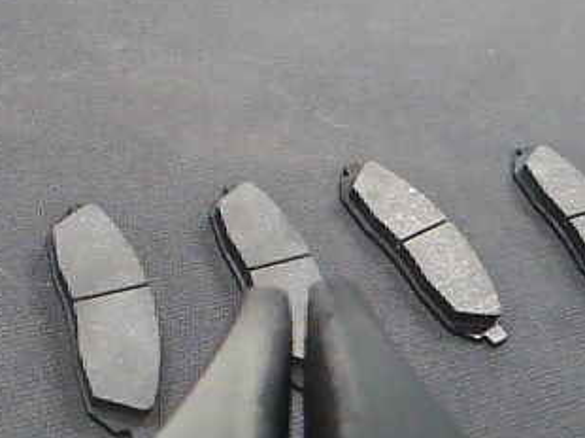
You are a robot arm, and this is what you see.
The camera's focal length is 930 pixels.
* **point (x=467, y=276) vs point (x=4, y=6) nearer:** point (x=467, y=276)
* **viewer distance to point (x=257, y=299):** 12.0 centimeters
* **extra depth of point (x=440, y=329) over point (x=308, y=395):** 33.4 centimeters
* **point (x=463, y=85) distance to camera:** 55.6 centimeters
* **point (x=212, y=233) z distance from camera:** 44.1 centimeters
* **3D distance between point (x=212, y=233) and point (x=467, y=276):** 12.1 centimeters
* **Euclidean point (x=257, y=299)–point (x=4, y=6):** 44.2 centimeters
